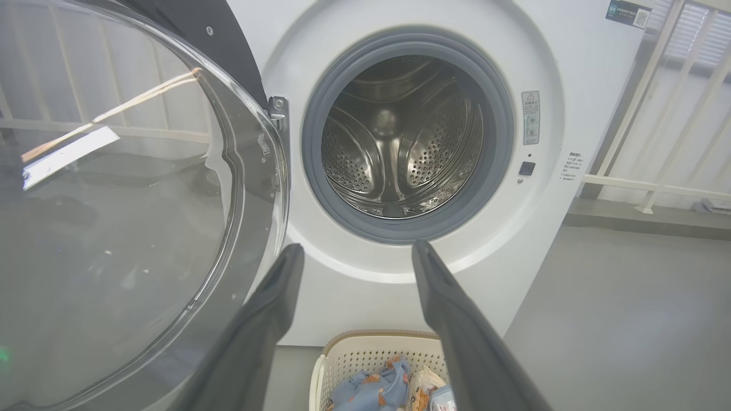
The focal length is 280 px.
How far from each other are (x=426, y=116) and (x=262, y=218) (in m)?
0.509

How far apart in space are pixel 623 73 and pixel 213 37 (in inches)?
19.22

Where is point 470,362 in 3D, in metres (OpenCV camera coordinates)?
(0.024, 0.037, 0.063)

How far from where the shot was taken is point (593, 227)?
127.3cm

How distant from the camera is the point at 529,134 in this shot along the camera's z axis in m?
0.407

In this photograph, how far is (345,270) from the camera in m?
0.485

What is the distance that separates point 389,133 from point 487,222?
1.119 feet

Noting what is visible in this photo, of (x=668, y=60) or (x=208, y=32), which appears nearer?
(x=208, y=32)

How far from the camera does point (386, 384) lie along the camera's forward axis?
40.6 centimetres

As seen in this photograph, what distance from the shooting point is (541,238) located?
46.8 cm

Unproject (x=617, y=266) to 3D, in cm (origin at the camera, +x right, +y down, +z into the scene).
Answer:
(92.7, 24.5, 99.6)

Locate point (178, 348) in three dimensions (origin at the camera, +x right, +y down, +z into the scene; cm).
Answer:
(-17.9, 14.3, 26.4)

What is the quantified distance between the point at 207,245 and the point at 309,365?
0.386m

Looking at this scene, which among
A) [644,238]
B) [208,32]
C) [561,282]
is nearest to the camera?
[208,32]

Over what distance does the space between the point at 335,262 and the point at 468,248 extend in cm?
23.1

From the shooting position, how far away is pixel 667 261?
104.6 cm

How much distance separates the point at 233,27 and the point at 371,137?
1.550 feet

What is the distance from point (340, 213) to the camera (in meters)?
0.451

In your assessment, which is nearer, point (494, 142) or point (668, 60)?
point (494, 142)

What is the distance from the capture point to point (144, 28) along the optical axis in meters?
0.173

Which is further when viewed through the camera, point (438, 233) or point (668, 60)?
point (668, 60)

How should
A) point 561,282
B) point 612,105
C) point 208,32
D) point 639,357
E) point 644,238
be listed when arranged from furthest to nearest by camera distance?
point 644,238
point 561,282
point 639,357
point 612,105
point 208,32

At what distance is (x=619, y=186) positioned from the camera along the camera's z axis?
4.261 ft
